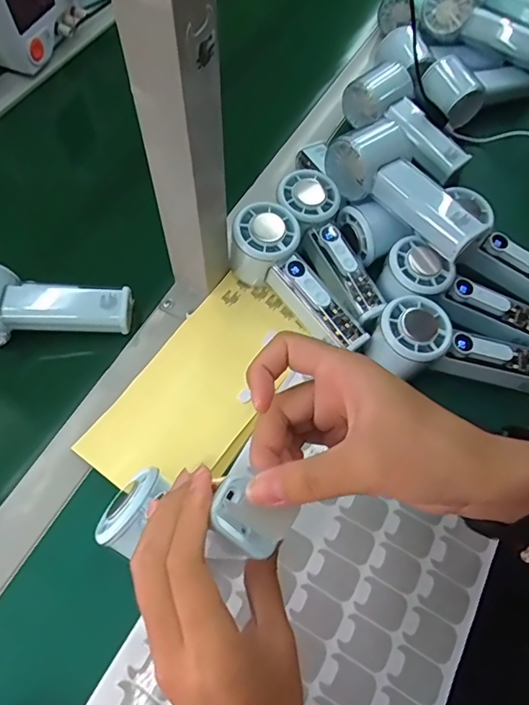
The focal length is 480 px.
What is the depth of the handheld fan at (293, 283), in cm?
43.1
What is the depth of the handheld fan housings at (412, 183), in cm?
42.6
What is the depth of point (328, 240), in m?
0.423
